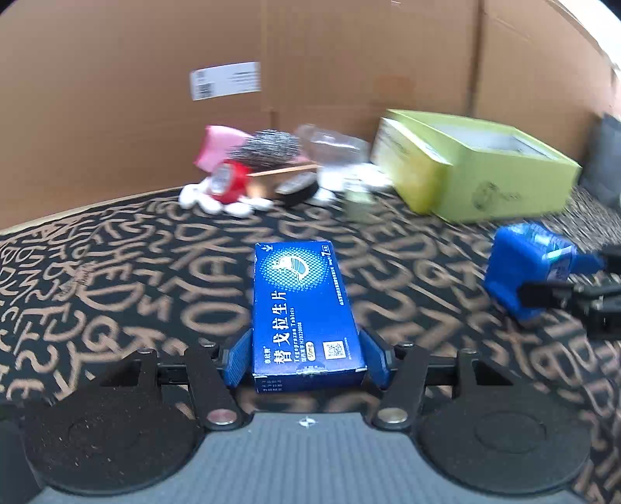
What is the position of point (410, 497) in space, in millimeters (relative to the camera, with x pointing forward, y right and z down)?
(36, 18, 41)

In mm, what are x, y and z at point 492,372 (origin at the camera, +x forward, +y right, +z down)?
(72, 57, 34)

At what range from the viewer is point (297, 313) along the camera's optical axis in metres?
0.139

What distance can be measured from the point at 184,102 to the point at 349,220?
24.4 centimetres

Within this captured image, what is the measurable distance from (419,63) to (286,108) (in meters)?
0.212

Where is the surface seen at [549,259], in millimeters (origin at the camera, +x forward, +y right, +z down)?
(133, 149, -2)

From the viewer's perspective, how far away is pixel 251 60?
28.0cm

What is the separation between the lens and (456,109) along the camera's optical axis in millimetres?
387

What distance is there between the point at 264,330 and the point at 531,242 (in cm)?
17.4

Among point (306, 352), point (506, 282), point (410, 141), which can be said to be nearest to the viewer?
point (306, 352)

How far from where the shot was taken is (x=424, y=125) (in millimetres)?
277

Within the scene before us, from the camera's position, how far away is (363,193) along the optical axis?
0.270 meters

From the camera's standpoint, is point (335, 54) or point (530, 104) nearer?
point (335, 54)

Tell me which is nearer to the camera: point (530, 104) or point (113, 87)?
point (113, 87)

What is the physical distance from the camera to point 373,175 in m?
0.337

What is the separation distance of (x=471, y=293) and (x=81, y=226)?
0.405 m

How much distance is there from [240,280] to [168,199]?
0.587 ft

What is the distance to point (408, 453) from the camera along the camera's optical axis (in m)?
0.047

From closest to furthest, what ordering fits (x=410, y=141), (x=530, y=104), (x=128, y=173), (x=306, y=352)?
(x=306, y=352) < (x=410, y=141) < (x=128, y=173) < (x=530, y=104)

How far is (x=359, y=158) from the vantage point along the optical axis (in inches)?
13.08

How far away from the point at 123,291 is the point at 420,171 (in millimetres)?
296

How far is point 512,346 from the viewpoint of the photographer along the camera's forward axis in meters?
0.154
